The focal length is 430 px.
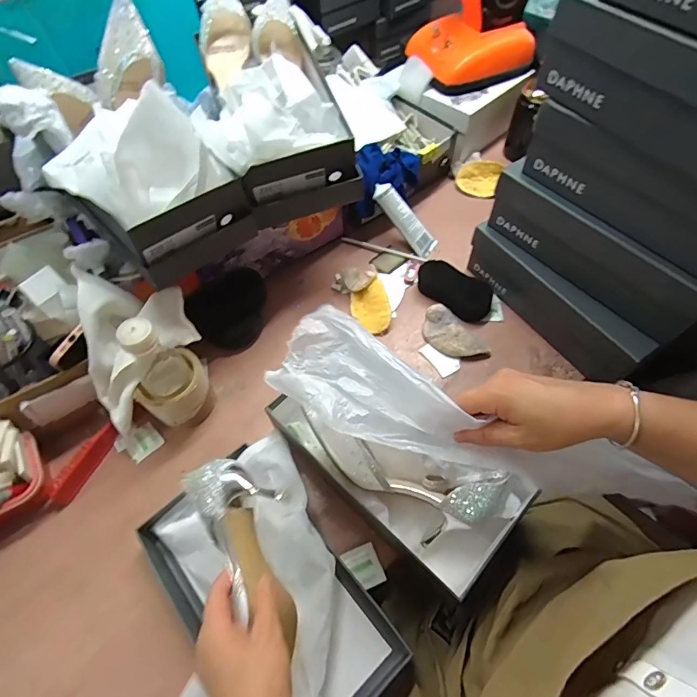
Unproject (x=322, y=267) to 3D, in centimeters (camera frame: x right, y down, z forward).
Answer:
(-4.5, -14.3, 75.1)

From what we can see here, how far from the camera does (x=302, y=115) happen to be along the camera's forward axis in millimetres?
558

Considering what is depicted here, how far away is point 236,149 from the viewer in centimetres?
51.1

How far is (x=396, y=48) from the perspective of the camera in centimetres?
106.1

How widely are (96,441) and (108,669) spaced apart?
10.35 inches

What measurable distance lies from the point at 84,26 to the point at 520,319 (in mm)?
763

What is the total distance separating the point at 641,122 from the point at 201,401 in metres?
0.596

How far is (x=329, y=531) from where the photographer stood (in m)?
0.536

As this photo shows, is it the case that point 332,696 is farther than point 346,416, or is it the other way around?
point 332,696

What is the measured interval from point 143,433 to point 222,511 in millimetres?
251

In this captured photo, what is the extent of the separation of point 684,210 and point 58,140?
0.718m

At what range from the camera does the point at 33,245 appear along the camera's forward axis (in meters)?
0.643

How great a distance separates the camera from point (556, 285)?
1.967 ft

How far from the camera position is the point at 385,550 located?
50.9 cm

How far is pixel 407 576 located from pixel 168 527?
0.978ft

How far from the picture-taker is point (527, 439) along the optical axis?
0.346 metres

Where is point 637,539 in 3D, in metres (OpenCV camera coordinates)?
(0.337, 0.223, 0.498)

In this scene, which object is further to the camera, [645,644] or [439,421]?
[439,421]

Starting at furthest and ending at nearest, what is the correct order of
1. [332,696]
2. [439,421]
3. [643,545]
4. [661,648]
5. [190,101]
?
1. [190,101]
2. [643,545]
3. [332,696]
4. [439,421]
5. [661,648]

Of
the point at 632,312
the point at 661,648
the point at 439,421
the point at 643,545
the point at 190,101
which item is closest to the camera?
the point at 661,648

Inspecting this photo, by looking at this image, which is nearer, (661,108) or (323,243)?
(661,108)

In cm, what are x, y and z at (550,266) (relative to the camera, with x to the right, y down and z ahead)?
(28.8, -11.7, 60.8)

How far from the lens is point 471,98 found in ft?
2.671
